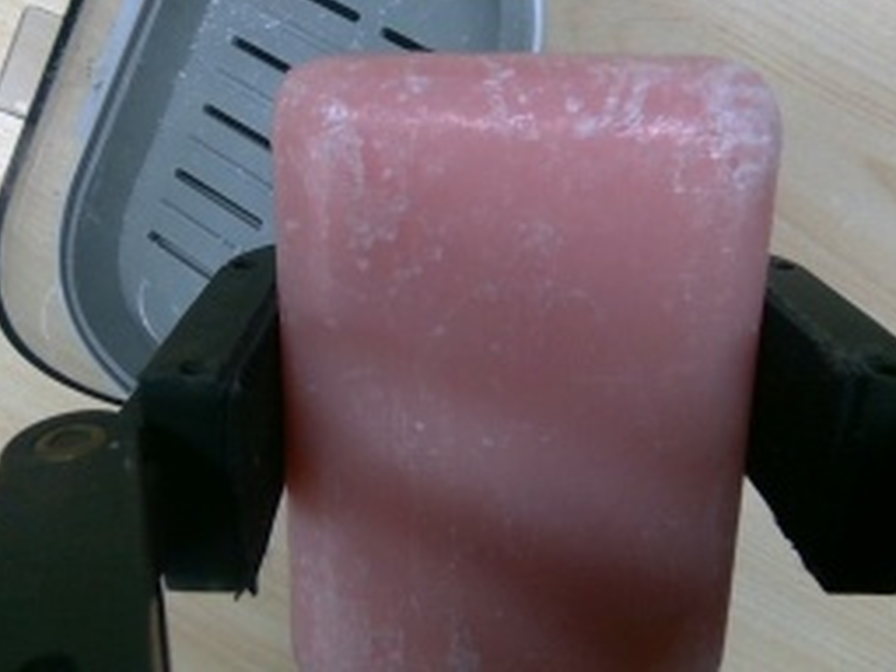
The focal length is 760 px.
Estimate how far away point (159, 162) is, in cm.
17.5
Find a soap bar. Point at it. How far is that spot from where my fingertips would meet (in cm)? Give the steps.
Where the fingertips would meet: pixel (499, 310), depth ≈ 11.2 cm
Soap bar: pixel (526, 194), depth ≈ 7.2 cm
Forward = object depth - fingertip depth = 7.2 - 11.2 = -4.0 cm
Right of the fingertips ≈ -0.1 cm
Down from the fingertips ≈ -1.4 cm
Total distance = √(forward² + right² + down²) = √((-4.0)² + (-0.1)² + (-1.4)²) = 4.2 cm
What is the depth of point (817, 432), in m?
0.076
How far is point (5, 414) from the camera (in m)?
0.221
